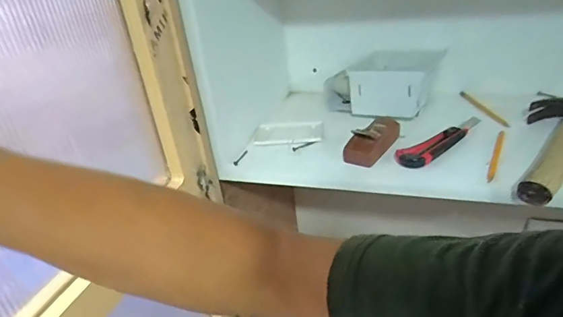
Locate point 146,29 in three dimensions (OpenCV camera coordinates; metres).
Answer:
(-0.156, -0.149, 0.510)

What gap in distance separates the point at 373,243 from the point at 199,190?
14.75 inches

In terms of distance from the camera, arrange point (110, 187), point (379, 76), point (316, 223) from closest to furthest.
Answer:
1. point (110, 187)
2. point (379, 76)
3. point (316, 223)

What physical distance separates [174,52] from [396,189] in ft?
1.129

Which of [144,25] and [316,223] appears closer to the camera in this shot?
[144,25]

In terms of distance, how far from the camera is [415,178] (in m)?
0.594

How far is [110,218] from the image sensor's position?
24.9cm

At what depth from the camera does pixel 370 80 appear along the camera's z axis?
28.65 inches

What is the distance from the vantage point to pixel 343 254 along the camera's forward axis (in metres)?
0.305

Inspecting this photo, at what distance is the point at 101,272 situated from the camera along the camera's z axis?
0.889ft

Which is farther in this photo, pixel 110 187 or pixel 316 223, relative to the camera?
pixel 316 223

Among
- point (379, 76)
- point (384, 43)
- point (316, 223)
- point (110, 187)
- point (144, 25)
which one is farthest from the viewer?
point (316, 223)

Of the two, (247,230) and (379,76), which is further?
(379,76)

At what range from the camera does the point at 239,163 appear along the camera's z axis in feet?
2.289

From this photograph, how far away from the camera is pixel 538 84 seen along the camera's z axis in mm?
754

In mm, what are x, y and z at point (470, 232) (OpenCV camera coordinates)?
(441, 172, 1028)

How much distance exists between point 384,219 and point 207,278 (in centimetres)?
80.8

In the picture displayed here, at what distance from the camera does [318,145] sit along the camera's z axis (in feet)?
2.317

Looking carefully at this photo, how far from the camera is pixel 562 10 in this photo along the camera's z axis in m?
0.636

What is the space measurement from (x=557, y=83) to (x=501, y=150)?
9.63 inches

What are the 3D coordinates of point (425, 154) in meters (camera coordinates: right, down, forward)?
(0.200, -0.005, 0.613)

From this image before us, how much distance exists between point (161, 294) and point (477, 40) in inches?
24.84

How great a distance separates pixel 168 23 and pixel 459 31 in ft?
1.487
